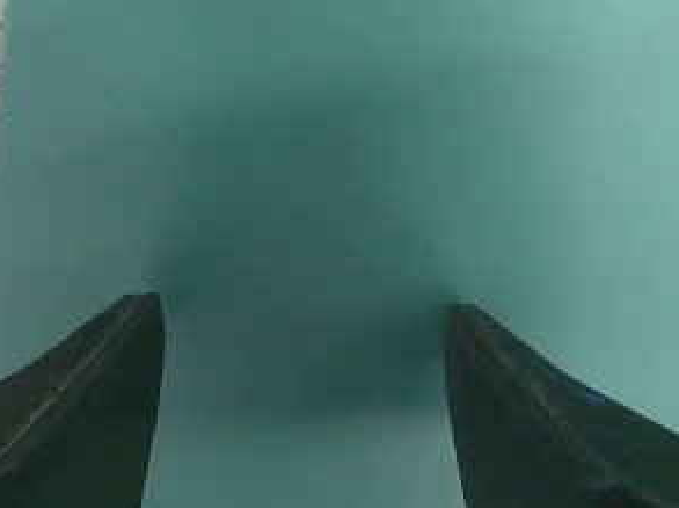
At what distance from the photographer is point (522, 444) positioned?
9.7 cm

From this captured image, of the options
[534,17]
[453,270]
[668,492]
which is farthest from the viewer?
[453,270]

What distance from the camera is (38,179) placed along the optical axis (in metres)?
0.145

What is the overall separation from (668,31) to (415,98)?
1.48 inches

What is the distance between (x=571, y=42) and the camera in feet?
0.435

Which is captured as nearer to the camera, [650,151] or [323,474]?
[650,151]

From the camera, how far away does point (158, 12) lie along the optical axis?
0.131 meters

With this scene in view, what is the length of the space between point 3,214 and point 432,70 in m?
0.074

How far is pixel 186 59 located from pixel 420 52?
0.035 m

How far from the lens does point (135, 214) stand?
0.148 metres

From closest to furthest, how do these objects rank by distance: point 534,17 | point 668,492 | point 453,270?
point 668,492 < point 534,17 < point 453,270

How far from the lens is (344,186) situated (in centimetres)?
14.4

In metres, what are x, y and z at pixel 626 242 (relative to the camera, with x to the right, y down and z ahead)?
(0.046, -0.002, 0.149)

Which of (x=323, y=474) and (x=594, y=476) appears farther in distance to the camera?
(x=323, y=474)

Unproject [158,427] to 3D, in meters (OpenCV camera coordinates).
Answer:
(-0.033, 0.032, 0.168)

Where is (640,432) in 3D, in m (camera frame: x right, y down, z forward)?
(0.030, 0.018, 0.091)

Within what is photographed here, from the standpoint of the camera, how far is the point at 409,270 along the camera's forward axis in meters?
0.151

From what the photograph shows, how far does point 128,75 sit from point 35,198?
2.8cm

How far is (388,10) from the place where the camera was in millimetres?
131

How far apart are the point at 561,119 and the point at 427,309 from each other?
0.039 metres

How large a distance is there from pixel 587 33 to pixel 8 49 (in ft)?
0.284

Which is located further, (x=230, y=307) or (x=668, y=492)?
(x=230, y=307)

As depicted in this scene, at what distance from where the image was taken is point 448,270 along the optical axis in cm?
15.1
